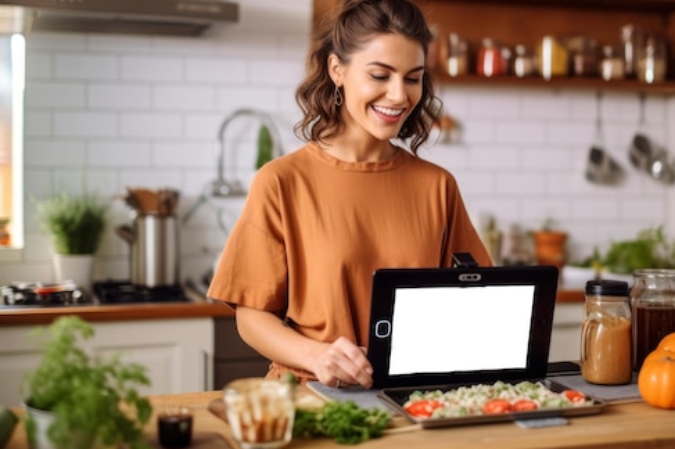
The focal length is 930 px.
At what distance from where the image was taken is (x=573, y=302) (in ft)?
12.5

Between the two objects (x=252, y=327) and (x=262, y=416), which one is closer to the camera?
(x=262, y=416)

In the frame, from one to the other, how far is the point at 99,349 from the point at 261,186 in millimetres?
1412

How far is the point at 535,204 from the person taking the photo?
4.49 m

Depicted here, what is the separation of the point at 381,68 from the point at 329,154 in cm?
28

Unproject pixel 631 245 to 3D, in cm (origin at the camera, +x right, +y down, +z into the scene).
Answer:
(134, 10, 418)

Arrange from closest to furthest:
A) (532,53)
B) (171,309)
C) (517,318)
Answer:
(517,318), (171,309), (532,53)

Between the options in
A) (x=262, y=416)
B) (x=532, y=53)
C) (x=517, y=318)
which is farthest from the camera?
(x=532, y=53)

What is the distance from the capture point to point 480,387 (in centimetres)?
184

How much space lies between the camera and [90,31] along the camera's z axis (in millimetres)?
3839

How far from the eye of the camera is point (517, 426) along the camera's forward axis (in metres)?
1.68

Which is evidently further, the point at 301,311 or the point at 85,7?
the point at 85,7

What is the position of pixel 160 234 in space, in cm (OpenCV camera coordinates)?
(-72, 4, 382)

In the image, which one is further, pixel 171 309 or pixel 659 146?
pixel 659 146

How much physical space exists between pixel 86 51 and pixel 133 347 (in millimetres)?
1309

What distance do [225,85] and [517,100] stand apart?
1412mm

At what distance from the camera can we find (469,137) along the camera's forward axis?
4.38 meters

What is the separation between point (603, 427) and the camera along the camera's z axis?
1.68 meters

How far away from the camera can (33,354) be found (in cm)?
330

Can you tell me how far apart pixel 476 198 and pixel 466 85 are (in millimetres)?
540

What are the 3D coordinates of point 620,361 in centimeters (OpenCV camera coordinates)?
(61, 29, 199)

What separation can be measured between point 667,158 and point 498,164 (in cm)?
90

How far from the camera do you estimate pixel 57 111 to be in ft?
12.7
